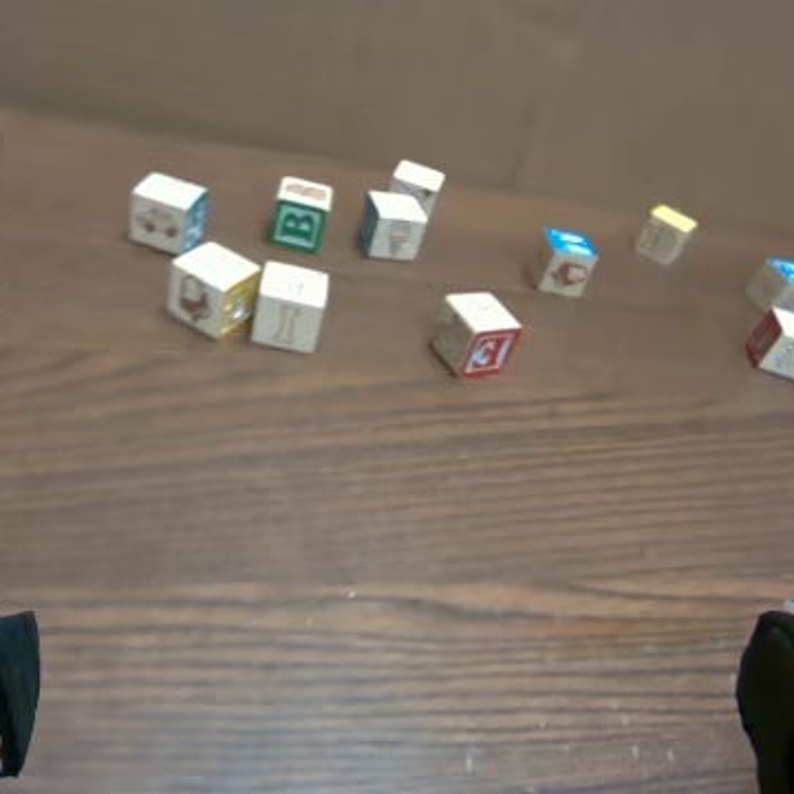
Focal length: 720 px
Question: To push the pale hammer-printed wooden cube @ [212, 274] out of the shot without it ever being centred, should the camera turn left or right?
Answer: Right.

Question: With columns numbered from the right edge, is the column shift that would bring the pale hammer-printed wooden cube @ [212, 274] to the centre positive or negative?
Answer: Negative.

